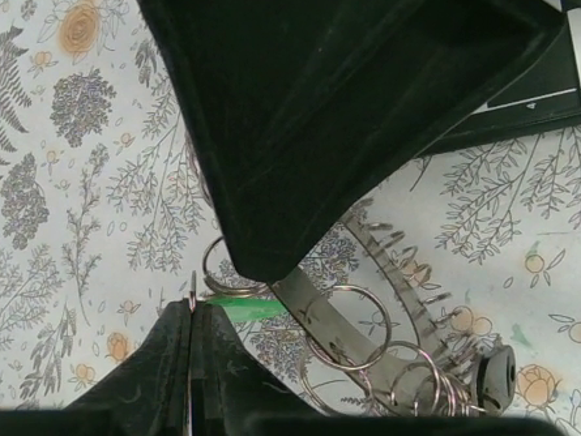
Depth-wise, of the spot at pixel column 276, row 125 and the spot at pixel column 175, row 153, the nearer is the spot at pixel column 276, row 125.
Measured from the camera, the spot at pixel column 381, row 343 is 30.3 centimeters away.
The spot at pixel column 45, row 340 lies at roughly 39.9 centimeters from the camera.
The actual distance between the spot at pixel column 381, row 343 and the spot at pixel column 256, row 187 is close to 20.9 centimeters.
